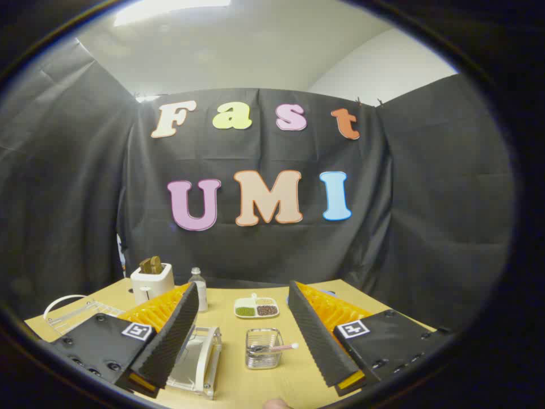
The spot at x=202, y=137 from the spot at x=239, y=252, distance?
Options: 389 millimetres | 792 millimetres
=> 792 millimetres
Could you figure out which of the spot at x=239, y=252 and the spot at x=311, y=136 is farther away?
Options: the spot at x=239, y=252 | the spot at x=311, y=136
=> the spot at x=311, y=136
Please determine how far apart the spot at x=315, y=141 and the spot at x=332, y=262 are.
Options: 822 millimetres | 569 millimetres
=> 822 millimetres
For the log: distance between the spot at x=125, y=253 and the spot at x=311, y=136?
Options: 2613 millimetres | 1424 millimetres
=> 1424 millimetres
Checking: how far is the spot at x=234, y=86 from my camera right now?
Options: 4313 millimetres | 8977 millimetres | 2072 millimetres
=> 2072 millimetres
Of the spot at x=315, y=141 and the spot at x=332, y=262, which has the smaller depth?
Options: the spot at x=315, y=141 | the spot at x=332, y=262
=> the spot at x=332, y=262
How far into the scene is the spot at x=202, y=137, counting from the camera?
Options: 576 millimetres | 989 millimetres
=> 989 millimetres
